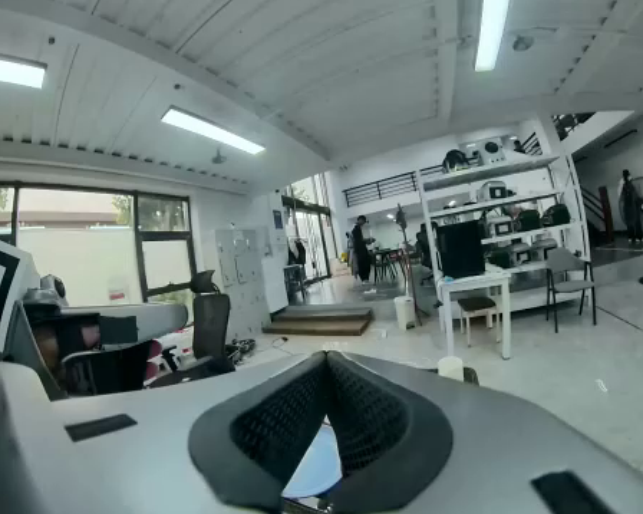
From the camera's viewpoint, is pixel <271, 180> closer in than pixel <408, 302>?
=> nope
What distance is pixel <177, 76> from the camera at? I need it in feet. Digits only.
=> 3.9
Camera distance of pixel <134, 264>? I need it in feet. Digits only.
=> 8.2
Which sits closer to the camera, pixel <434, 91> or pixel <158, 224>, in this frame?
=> pixel <434, 91>
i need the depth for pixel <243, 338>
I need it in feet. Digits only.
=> 10.5
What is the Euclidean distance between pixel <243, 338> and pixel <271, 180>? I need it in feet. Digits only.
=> 9.3
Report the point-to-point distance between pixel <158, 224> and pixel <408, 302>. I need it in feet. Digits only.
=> 12.4
